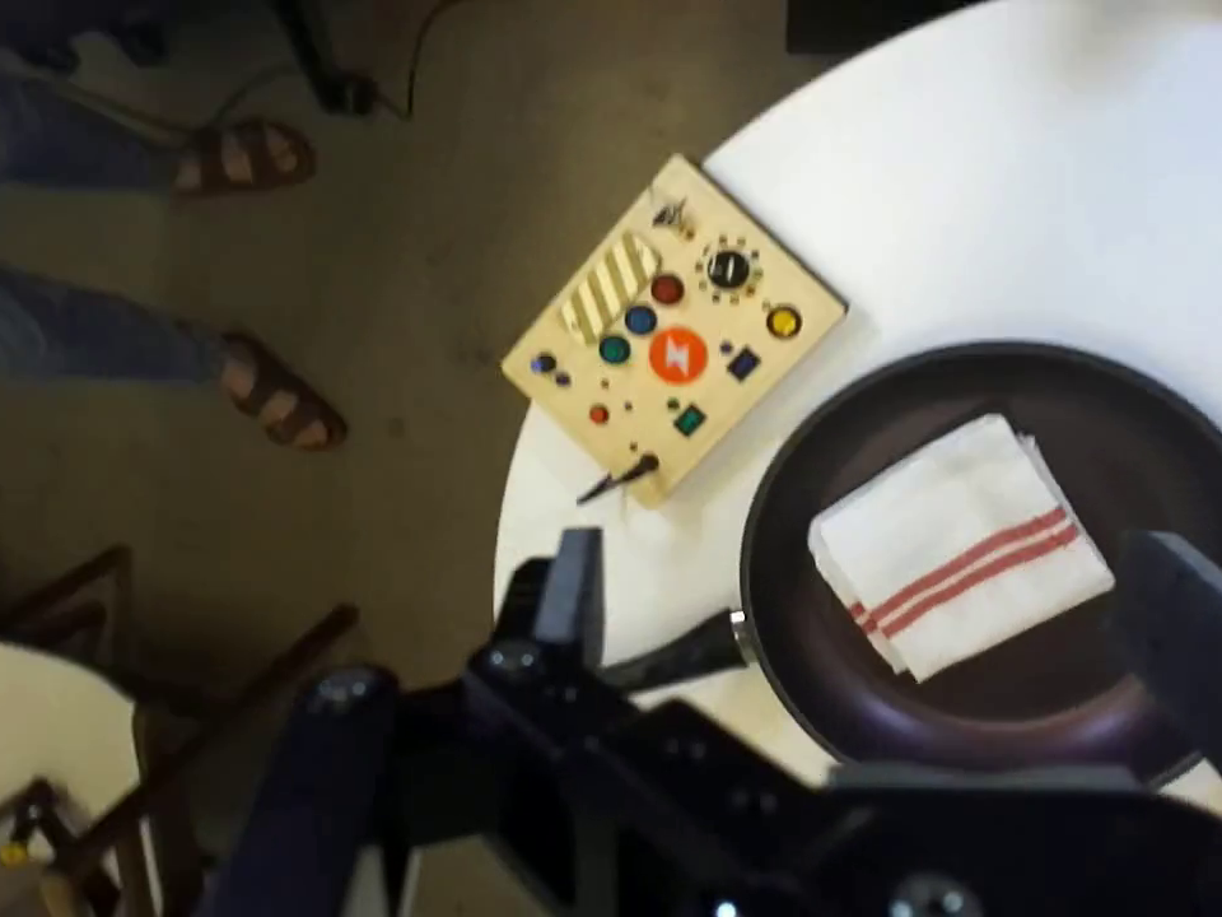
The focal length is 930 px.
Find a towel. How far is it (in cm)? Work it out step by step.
Location: (959, 548)
Endpoints: (852, 616), (1060, 492)
Size in the image = sqrt((1060 - 852)**2 + (616 - 492)**2) = 242 px
True size ~ 15.7 cm
Distance from the camera = focal length * true size / size in the image = 930 * 15.7 / 242 = 60.3 cm
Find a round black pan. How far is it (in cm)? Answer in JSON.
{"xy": [1176, 470], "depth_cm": 57.5}
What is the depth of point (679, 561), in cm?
69.3
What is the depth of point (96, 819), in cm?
126.8
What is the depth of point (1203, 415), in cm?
52.8
